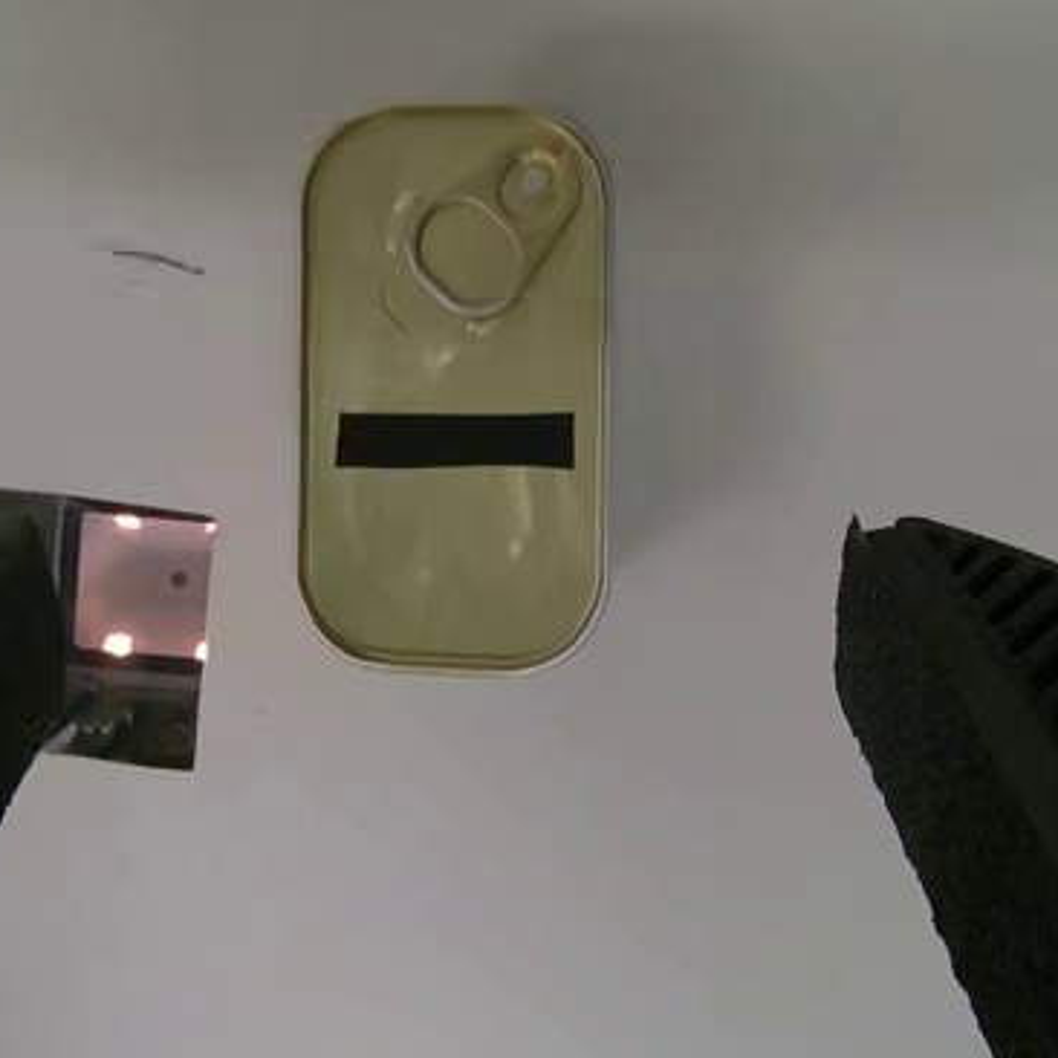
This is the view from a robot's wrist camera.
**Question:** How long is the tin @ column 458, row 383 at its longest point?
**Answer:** 10.0 cm.

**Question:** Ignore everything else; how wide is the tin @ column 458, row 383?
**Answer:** 5.5 cm.

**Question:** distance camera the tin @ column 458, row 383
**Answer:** 20.4 cm.

